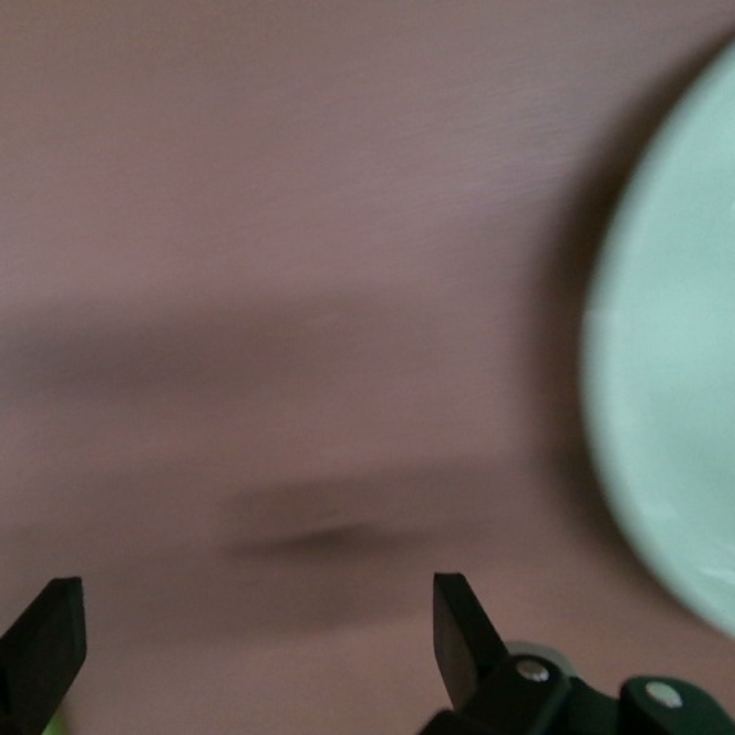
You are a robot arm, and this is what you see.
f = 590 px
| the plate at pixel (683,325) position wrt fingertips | Right: 5 inches, up: 3 inches, forward: 1 inch. |
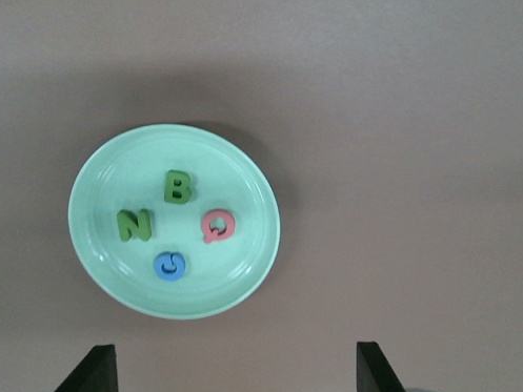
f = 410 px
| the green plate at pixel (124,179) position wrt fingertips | Left: 5 inches, up: 2 inches, forward: 9 inches. |
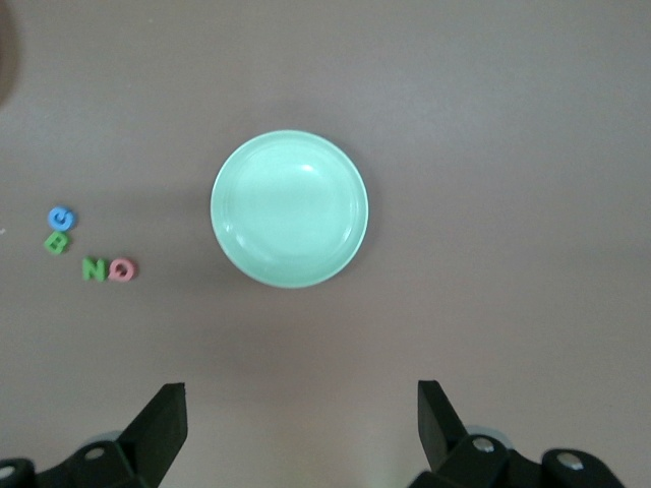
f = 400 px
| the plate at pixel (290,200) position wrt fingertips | Left: 1 inch, up: 3 inches, forward: 14 inches. |
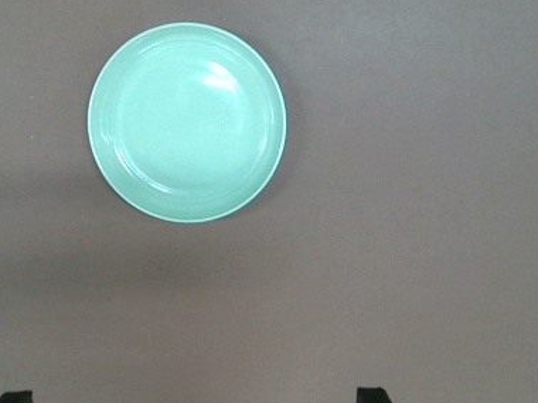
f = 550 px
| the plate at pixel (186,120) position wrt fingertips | Left: 1 inch, up: 4 inches, forward: 16 inches. |
